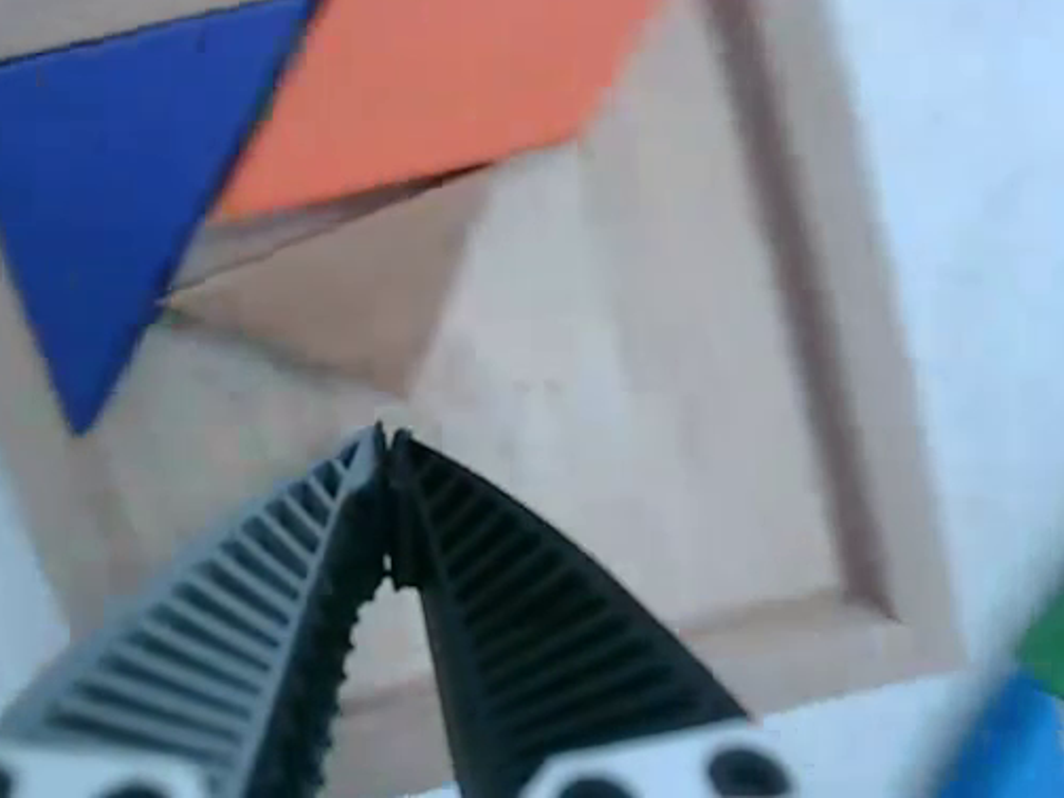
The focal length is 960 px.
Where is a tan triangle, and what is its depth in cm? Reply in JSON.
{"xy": [350, 299], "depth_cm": 13.8}
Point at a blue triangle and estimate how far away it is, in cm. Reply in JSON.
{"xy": [100, 147], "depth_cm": 13.2}
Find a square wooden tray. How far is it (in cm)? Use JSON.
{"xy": [707, 418], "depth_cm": 14.8}
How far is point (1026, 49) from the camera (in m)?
0.136
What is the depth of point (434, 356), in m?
0.144
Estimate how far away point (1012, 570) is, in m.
0.160
